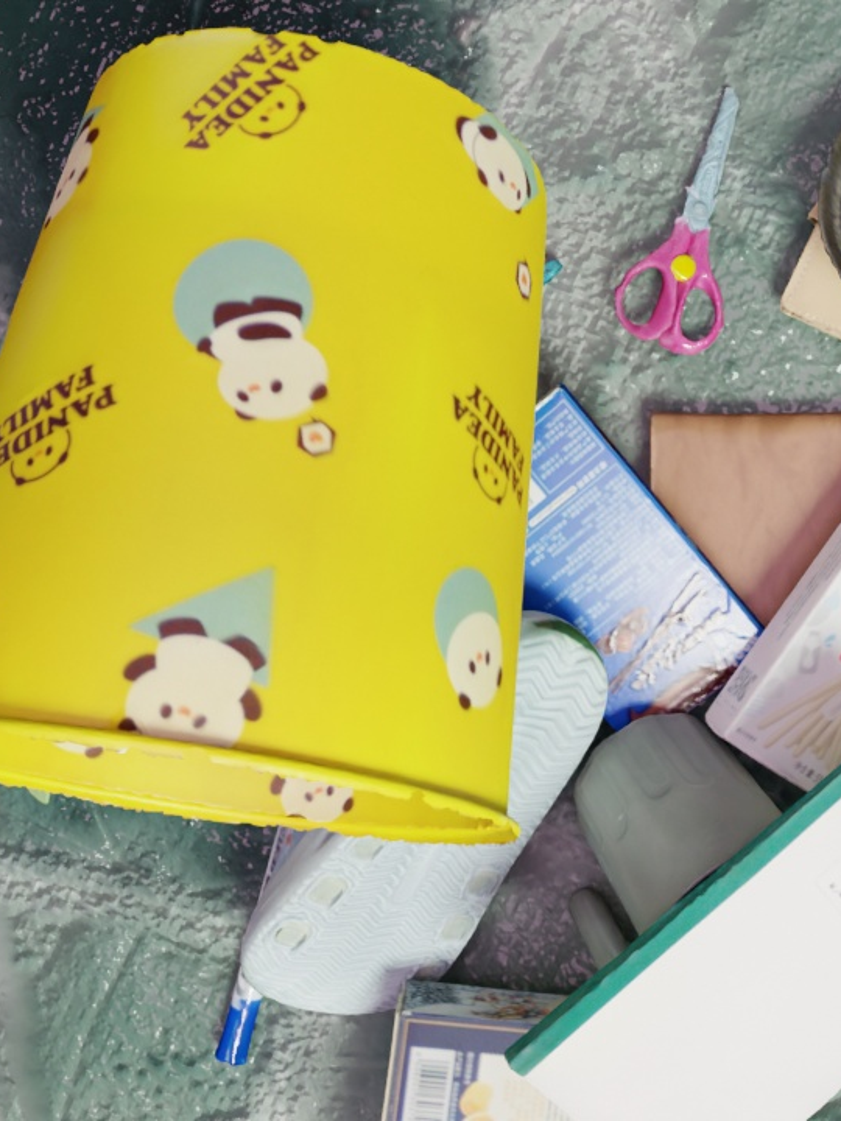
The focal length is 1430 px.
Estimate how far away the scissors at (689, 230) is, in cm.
69.7
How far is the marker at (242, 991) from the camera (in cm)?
72.0
